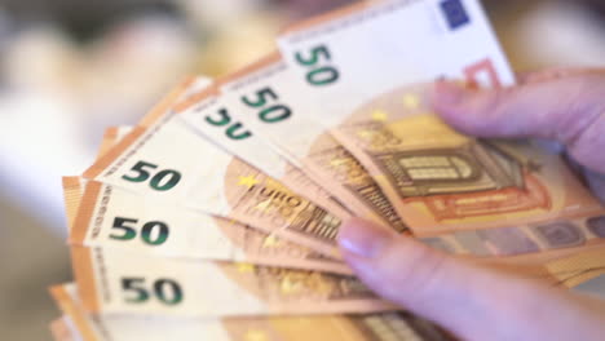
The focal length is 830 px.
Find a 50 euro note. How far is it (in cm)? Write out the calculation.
Pixel: (211, 288)
Edge pixels: (76, 278), (392, 306)
Apparent size = √((392 − 76)² + (306 − 278)²) = 317 px
True size ≈ 8.5 cm
Distance = focal length × true size / apparent size = 830 × 8.5 / 317 = 22.3 cm
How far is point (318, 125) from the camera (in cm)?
28.1
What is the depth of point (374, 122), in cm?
28.8
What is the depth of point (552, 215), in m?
0.266
